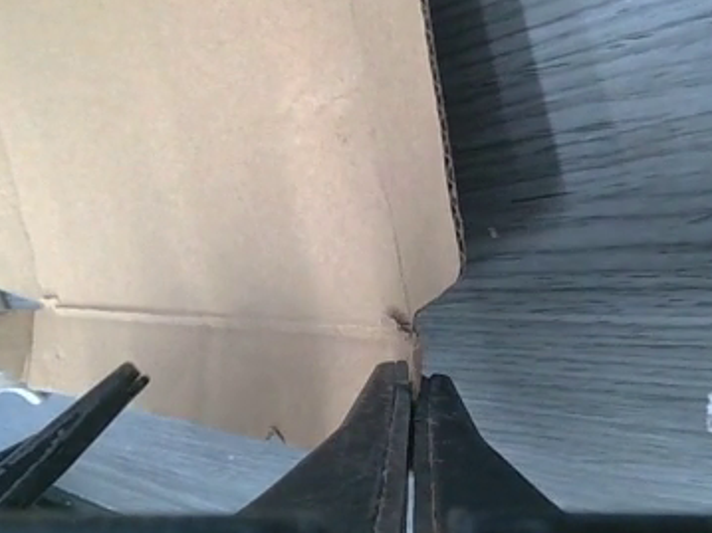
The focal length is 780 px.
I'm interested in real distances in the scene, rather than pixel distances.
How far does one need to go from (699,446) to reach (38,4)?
22.2cm

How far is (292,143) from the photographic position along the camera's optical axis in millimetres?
178

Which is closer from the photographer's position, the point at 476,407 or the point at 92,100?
the point at 476,407

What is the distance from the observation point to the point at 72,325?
30.3 cm

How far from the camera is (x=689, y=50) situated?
0.11m

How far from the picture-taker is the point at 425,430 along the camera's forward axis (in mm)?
107

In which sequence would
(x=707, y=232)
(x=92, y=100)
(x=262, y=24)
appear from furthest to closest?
(x=92, y=100), (x=262, y=24), (x=707, y=232)

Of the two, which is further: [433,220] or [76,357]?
[76,357]

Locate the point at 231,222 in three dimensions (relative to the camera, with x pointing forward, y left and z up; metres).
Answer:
(0.206, 0.032, 0.011)

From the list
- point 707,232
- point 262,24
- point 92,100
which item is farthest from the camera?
point 92,100

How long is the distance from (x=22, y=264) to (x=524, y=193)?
9.37 inches

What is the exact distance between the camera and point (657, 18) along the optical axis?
11.6 centimetres

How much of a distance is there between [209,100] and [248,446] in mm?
129

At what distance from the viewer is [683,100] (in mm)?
117

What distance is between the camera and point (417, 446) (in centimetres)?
10.3

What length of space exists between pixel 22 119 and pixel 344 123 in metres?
0.16

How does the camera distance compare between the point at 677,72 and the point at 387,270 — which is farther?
the point at 387,270

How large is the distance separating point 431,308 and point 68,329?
17.9 cm

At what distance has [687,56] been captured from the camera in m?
0.11

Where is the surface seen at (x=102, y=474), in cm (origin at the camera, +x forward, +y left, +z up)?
(40.7, 12.9, -10.7)

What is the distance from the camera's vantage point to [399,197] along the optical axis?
6.16 inches

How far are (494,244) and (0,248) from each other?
0.24 metres

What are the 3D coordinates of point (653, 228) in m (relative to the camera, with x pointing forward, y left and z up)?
(0.129, -0.051, 0.006)
